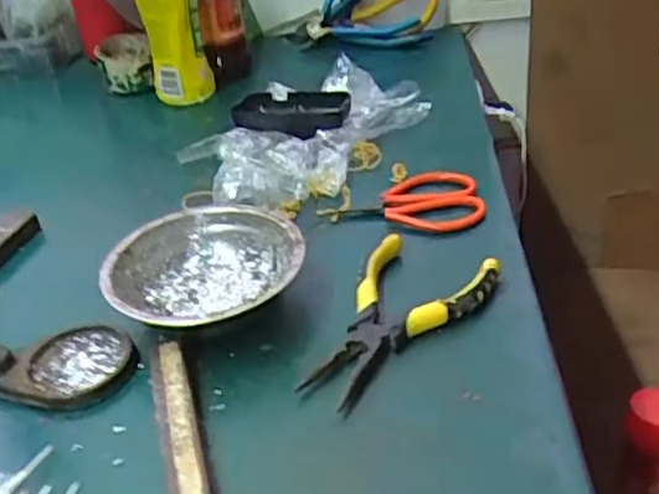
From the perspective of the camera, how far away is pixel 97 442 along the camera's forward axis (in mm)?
385

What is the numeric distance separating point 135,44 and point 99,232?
342mm

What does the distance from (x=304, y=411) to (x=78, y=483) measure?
0.123 metres

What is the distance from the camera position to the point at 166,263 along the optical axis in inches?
19.20

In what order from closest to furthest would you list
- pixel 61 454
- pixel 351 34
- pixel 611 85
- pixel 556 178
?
pixel 61 454, pixel 351 34, pixel 611 85, pixel 556 178

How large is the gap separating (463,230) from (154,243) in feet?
0.704

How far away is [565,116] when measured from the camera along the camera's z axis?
82.6 cm

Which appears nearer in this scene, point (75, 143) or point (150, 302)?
point (150, 302)

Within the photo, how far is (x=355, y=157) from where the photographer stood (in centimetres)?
58.3

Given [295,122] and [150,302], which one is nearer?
[150,302]

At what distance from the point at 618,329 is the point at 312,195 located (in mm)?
568

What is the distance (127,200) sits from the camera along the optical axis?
97.0cm

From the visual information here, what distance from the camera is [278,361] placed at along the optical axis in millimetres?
425

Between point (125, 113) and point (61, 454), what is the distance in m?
0.463

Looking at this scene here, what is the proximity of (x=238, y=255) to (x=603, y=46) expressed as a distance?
477mm

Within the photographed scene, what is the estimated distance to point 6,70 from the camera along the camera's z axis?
811 millimetres

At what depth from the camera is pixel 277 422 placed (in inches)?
15.14

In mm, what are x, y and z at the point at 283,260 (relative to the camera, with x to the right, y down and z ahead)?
(-30, 9, 463)

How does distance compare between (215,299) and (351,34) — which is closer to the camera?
(215,299)

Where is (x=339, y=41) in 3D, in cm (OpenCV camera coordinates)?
(1.0, -20.9, 72.0)

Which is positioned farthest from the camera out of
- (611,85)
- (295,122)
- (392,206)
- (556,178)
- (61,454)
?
(556,178)

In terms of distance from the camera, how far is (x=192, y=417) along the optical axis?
37.2cm

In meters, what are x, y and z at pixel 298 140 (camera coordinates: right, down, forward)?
(-0.024, -0.083, 0.550)
